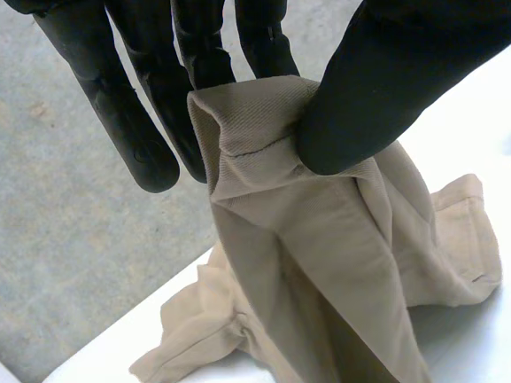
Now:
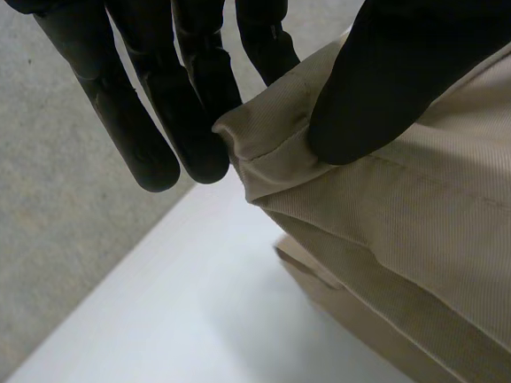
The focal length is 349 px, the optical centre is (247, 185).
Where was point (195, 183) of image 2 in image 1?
hidden
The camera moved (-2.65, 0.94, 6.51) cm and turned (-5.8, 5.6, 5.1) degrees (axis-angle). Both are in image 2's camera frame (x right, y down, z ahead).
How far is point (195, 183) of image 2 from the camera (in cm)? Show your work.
In image 1: hidden, so can't triangulate
Estimated depth ≈ 68.4 cm
